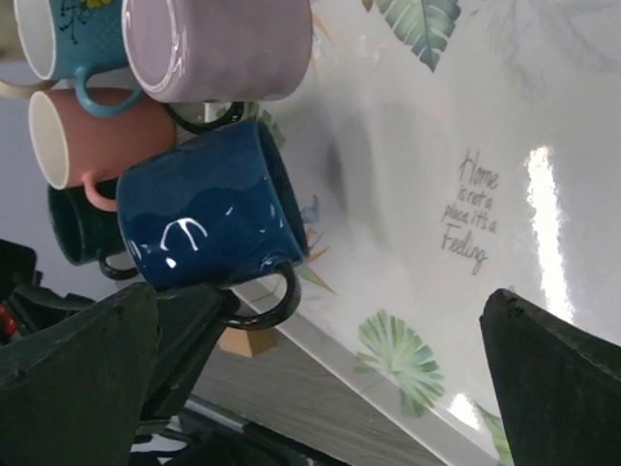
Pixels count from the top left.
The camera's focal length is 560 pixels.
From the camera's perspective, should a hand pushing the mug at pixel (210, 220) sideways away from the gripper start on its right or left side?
Right
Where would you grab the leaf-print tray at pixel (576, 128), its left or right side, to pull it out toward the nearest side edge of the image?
Right
